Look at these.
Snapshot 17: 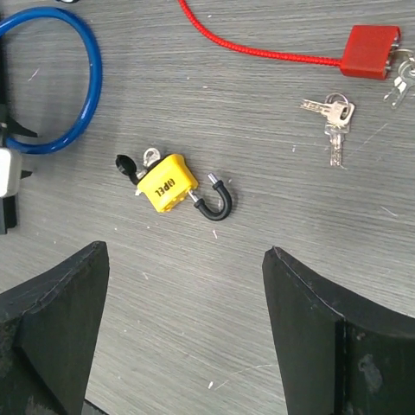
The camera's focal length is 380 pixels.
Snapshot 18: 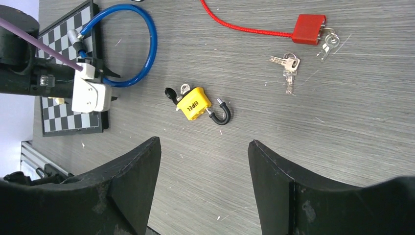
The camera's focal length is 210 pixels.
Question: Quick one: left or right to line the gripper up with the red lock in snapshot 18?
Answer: right

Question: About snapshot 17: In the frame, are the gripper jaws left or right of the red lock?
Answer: left

